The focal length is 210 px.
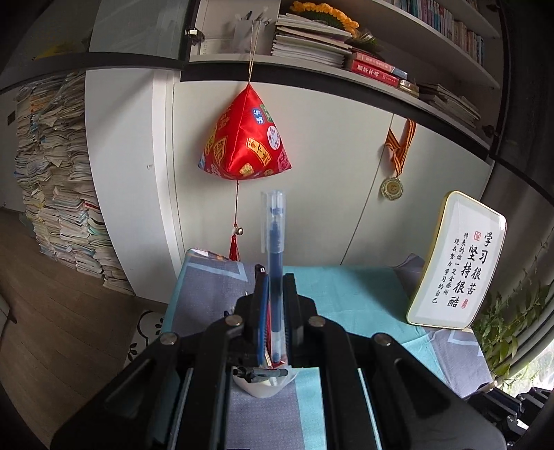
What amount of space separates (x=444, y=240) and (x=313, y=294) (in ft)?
0.805

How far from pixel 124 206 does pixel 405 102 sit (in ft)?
2.640

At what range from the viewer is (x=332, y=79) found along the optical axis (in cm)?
39.2

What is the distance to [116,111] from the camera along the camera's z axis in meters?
0.324

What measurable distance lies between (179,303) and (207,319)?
52 millimetres

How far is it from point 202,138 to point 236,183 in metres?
0.141

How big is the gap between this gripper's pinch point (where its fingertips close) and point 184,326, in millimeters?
211

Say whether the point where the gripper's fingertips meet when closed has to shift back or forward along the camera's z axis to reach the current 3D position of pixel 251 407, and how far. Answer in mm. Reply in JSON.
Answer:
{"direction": "forward", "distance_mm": 51}

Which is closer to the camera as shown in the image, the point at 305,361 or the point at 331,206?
the point at 305,361

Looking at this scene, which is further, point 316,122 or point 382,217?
point 382,217

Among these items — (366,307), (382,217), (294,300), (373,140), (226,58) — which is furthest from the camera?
(382,217)

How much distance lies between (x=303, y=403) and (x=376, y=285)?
26.4 cm

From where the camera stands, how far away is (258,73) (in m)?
0.378

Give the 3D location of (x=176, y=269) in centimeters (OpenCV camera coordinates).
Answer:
(-33.3, 14.1, 63.0)

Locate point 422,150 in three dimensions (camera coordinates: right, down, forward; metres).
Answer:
(0.401, -0.212, 0.464)

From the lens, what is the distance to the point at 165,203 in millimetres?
507

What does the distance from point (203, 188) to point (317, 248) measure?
0.379 metres

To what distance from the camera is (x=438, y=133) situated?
0.439m

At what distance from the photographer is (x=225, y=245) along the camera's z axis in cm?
63.3

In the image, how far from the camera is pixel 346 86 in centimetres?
39.8

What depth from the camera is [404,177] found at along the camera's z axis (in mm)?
513

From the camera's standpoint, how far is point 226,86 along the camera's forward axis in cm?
37.9

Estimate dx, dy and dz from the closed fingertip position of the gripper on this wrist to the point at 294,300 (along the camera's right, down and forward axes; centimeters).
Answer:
(0.7, -0.1, -3.7)

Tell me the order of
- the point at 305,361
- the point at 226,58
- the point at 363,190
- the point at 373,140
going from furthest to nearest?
the point at 363,190, the point at 373,140, the point at 226,58, the point at 305,361

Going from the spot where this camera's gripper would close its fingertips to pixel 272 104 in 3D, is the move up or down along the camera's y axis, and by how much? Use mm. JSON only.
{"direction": "up", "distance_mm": 300}

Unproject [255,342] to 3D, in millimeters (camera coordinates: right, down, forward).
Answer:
(-9, 44, 72)

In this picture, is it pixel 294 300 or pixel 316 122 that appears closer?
pixel 294 300
